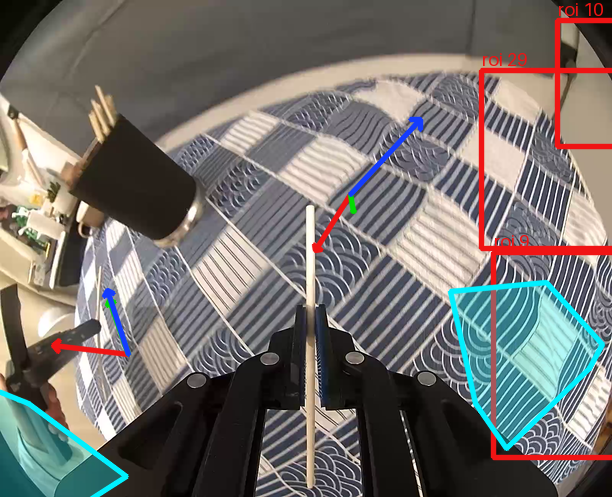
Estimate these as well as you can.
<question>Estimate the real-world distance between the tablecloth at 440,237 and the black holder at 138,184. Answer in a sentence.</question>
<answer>A string stretched from the tablecloth at 440,237 to the black holder at 138,184 would measure 30.3 cm.</answer>
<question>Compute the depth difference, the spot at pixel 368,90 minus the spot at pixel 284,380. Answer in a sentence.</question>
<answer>The extra depth of the spot at pixel 368,90 over the spot at pixel 284,380 is 18.5 cm.</answer>
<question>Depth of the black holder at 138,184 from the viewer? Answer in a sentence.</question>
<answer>The picture puts the black holder at 138,184 at a depth of 19.9 cm.</answer>
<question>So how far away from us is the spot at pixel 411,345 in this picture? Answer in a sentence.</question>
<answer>The depth at the spot at pixel 411,345 is 16.1 cm.</answer>
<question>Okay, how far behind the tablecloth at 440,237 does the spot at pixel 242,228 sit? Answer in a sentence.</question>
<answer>Subtracting the depth of the tablecloth at 440,237 from that of the spot at pixel 242,228 gives 7.1 cm.</answer>
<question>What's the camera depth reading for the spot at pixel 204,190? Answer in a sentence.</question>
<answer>The spot at pixel 204,190 is at a depth of 29.4 cm.</answer>
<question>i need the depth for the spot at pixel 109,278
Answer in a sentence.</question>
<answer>The depth of the spot at pixel 109,278 is 32.8 cm.</answer>
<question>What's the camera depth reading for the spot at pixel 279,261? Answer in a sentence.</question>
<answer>The picture puts the spot at pixel 279,261 at a depth of 22.2 cm.</answer>
